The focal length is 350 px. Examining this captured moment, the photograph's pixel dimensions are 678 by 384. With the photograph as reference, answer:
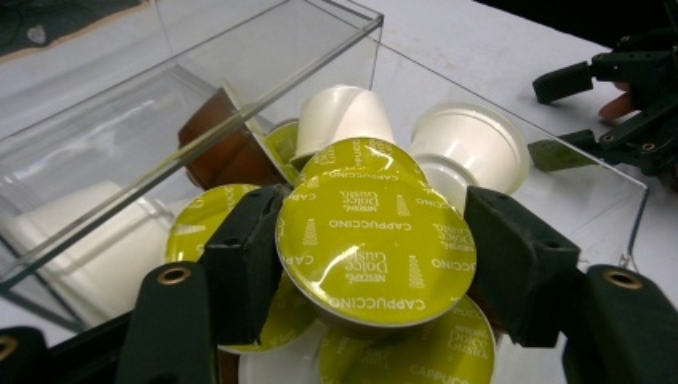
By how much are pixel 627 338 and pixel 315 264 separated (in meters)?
0.06

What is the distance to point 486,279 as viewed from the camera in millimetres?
86

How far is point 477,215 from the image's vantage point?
3.60 inches

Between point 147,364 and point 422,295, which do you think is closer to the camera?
point 147,364

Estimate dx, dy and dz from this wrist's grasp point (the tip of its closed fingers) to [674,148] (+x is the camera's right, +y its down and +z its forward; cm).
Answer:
(20.1, -3.4, 10.4)

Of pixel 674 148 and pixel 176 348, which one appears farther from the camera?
pixel 674 148

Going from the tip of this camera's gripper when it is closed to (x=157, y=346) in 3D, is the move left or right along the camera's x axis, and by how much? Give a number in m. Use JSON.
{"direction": "left", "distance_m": 0.037}

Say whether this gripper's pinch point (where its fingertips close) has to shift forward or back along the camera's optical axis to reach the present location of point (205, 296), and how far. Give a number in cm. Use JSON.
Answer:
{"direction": "back", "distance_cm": 5.2}

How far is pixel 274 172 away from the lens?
136 mm

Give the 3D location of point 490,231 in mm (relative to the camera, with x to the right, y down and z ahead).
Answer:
(38, 10, 85)

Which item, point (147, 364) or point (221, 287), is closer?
point (147, 364)

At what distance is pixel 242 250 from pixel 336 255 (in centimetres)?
2.3

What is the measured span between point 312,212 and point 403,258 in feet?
0.08

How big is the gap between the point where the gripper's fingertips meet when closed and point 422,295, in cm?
4.0

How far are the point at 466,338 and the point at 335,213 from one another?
57mm

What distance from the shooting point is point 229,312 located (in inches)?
2.81

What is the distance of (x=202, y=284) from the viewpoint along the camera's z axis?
0.06m

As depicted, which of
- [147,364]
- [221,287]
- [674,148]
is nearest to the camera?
[147,364]

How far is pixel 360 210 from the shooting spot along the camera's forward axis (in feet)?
0.30

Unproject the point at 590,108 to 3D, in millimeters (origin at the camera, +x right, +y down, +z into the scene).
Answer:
(233, -77, 315)

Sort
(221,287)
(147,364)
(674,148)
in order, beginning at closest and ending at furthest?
(147,364) → (221,287) → (674,148)

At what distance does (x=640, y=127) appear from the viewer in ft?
0.73

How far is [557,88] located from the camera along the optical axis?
1.004ft

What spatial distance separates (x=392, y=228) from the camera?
3.46 inches

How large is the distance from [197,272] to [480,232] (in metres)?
0.07

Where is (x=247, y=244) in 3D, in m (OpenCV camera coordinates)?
(-0.018, 0.011, 0.070)
